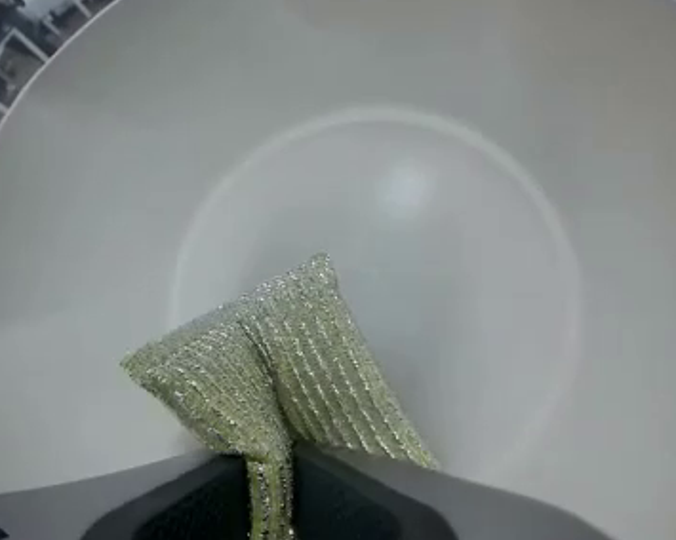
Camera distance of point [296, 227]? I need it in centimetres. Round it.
~13 centimetres

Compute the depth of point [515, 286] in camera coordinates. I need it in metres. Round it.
~0.12 metres

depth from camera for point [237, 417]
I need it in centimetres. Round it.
~9 centimetres

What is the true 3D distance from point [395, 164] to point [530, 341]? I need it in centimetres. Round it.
~10 centimetres

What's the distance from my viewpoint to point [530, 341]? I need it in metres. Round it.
~0.12 metres

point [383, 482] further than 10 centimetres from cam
No

